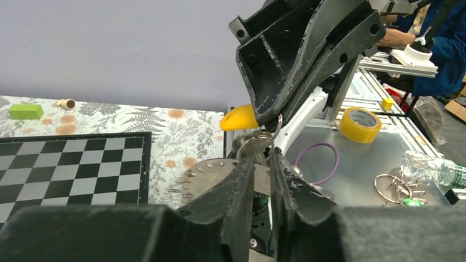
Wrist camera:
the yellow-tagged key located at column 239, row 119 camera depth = 16.6 centimetres
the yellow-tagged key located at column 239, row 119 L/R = left
